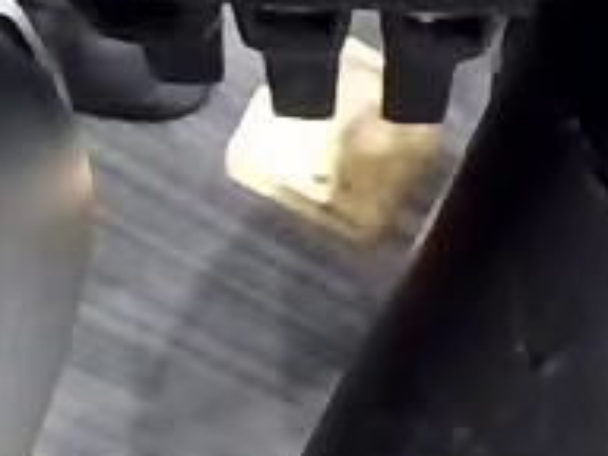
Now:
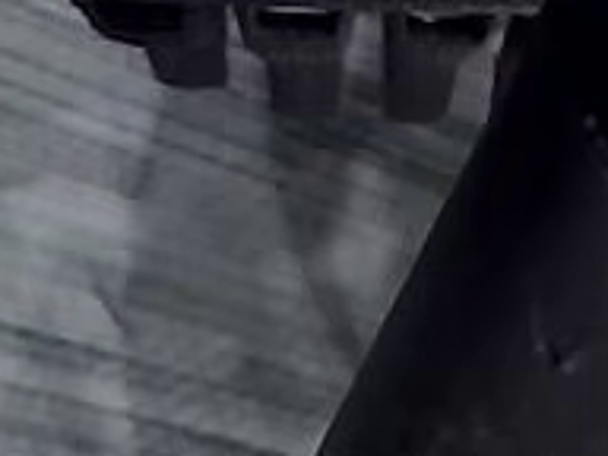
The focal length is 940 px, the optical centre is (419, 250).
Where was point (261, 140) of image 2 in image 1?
[274, 357]
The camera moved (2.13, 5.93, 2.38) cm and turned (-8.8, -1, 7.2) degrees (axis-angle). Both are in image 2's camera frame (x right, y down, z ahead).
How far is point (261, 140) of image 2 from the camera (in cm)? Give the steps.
Match in image 1: (274, 357)
Lens distortion: small
Corrected for the turn = (274, 357) rotated by (8.8, 1, -7.2) degrees = (297, 229)
Parallax in y = 229 - 140 = 89 px
Pixels from centre = 229 - 250 = -21 px
Depth = (focal length * move down - pixels from centre * move ahead) / parallax = (940 * 5.93 - (-21) * 2.38) / 89 = (5574.2 - (-49.98)) / 89 = 5624.18 / 89 = 63.2 cm
